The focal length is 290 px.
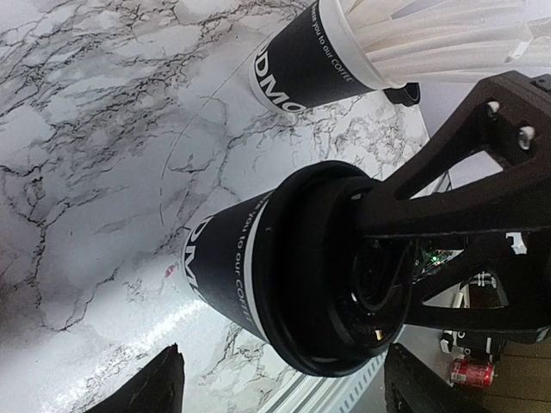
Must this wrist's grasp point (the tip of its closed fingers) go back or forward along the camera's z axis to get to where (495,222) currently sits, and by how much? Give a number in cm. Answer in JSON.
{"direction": "back", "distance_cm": 2.7}

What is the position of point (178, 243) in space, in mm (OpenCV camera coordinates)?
(-66, 20, 181)

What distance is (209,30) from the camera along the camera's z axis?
20.4 cm

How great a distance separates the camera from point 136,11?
0.533ft

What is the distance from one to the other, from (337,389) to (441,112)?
53.9 centimetres

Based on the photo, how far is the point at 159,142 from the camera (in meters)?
0.176

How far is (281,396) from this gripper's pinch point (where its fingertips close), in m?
0.175

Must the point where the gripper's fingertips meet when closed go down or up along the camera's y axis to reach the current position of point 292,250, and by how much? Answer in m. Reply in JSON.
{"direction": "up", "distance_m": 0.041}

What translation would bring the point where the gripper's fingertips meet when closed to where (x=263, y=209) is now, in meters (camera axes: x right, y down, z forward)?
(-0.007, -0.054, 0.005)

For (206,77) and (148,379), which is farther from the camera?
(206,77)

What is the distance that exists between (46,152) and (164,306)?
12.0cm

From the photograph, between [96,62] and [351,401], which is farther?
[351,401]

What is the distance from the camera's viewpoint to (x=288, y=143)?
252 mm

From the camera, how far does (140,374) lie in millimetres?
71

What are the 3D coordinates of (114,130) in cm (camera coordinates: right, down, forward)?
(-10.4, -5.1, 15.6)

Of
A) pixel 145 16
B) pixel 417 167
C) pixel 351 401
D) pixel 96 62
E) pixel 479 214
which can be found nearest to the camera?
pixel 479 214

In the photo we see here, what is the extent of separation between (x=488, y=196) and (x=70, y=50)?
8.96 inches

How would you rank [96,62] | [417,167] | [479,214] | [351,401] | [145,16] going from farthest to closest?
1. [351,401]
2. [145,16]
3. [96,62]
4. [417,167]
5. [479,214]

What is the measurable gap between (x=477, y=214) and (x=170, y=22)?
232 mm

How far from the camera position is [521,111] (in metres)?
0.070

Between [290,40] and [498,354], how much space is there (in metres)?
0.765

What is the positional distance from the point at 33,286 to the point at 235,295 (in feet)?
0.400

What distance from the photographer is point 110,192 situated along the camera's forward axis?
15.4 cm

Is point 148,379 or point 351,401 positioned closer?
point 148,379

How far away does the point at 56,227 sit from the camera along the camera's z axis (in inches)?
5.13

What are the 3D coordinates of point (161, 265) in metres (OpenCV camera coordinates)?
(-0.076, 0.033, 0.172)

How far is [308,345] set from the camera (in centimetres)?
9.0
